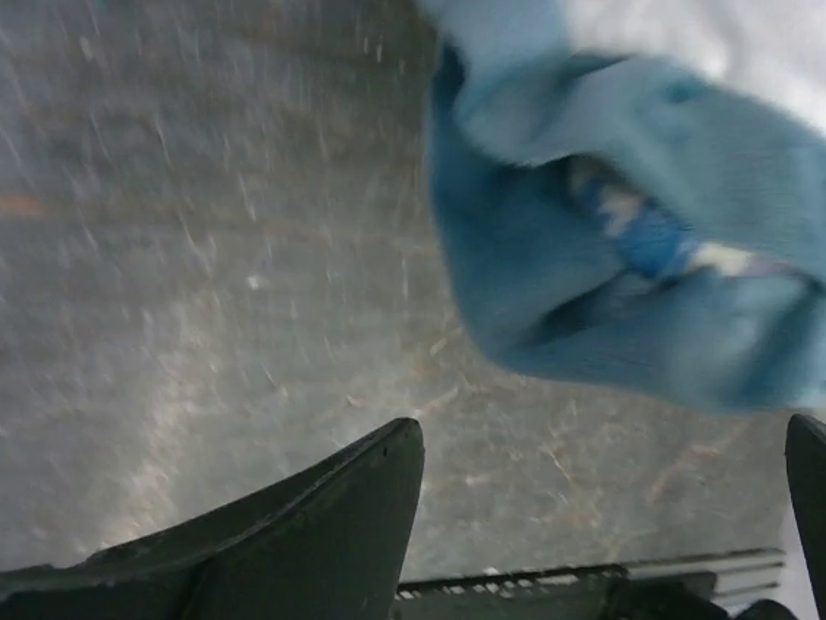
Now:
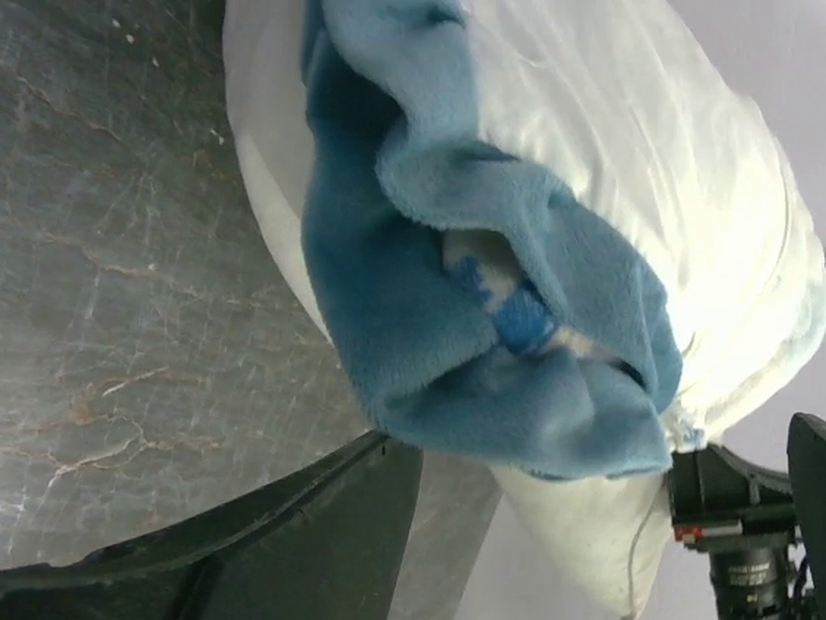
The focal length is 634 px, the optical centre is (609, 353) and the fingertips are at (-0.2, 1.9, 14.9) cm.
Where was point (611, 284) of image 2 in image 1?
[765, 178]
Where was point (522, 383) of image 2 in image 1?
[653, 308]
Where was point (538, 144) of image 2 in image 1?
[653, 31]
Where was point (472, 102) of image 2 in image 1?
[553, 11]
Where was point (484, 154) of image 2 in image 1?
[586, 65]
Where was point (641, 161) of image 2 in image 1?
[809, 8]
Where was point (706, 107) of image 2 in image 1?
out of view
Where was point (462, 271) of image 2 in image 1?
[584, 195]
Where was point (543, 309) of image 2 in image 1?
[676, 224]
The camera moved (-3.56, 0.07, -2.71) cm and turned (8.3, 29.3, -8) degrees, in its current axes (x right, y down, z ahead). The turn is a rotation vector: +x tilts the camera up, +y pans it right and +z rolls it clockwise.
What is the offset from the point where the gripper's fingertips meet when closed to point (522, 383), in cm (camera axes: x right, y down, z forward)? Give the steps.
In image 1: (653, 308)
Lens distortion: small
Corrected for the turn = (653, 308) rotated by (-8.3, -29.3, 8) degrees = (309, 384)
Shift in x = 309 - 522 = -213 px
Pixels from centre = 309 - 609 = -300 px
Depth = (focal length * move right - pixels from centre * move ahead) / shift = (634 * (-3.56) - (-300) * (-2.71)) / (-213) = (-2257.04 - 813) / (-213) = -3070.04 / (-213) = 14.4 cm
Right of the camera = (x - centre x) * depth / focal length = (522 - 609) * 14.4 / 634 = -2.0 cm
Down from the camera = (y - centre y) * depth / focal length = (383 - 353) * 14.4 / 634 = 0.7 cm
From the fingertips = (right, down, depth) - fingertips = (-2.0, 0.7, 14.4) - (-0.2, 1.9, 14.9) = (-1.8, -1.2, -0.5) cm
Between the fingers? maybe
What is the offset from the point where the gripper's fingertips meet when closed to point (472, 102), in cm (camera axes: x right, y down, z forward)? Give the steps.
In image 1: (553, 11)
Lens distortion: small
Corrected for the turn = (553, 11) rotated by (-8.3, -29.3, 8) degrees = (248, 47)
Shift in x = 248 - 472 = -224 px
Pixels from centre = 248 - 609 = -361 px
Depth = (focal length * move right - pixels from centre * move ahead) / shift = (634 * (-3.56) - (-361) * (-2.71)) / (-224) = (-2257.04 - 978.31) / (-224) = -3235.35 / (-224) = 14.4 cm
Right of the camera = (x - centre x) * depth / focal length = (472 - 609) * 14.4 / 634 = -3.1 cm
Down from the camera = (y - centre y) * depth / focal length = (102 - 353) * 14.4 / 634 = -5.7 cm
From the fingertips = (right, down, depth) - fingertips = (-3.1, -5.7, 14.4) - (-0.2, 1.9, 14.9) = (-2.9, -7.6, -0.5) cm
Between the fingers? no
